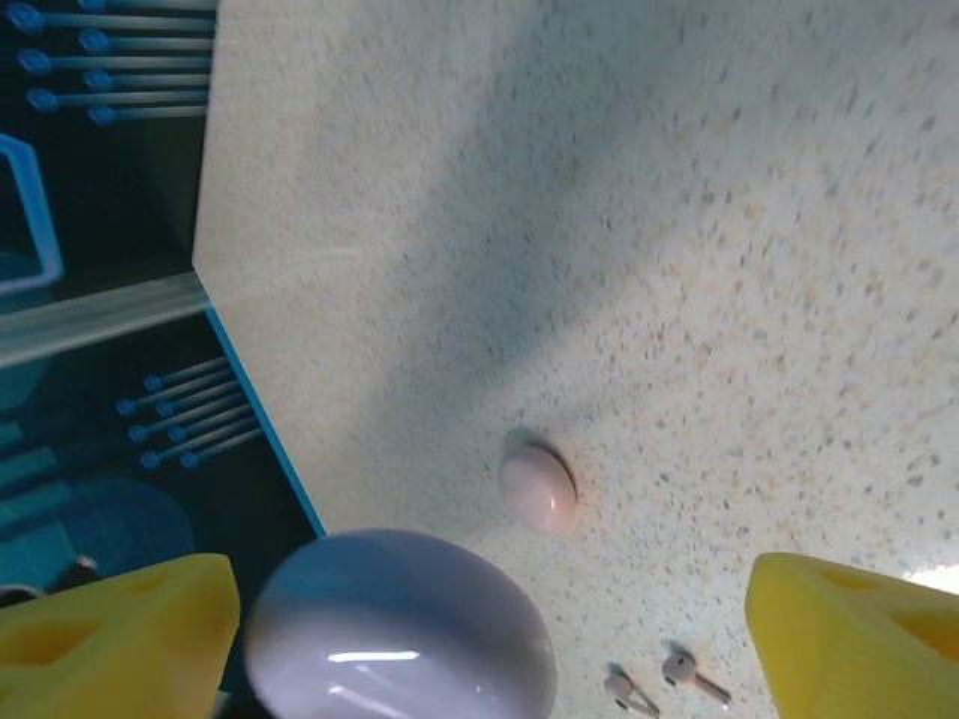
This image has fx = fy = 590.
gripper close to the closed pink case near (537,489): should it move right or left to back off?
Left

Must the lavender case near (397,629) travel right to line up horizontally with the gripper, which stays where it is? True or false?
True

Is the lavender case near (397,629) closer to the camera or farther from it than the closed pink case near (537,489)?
Closer

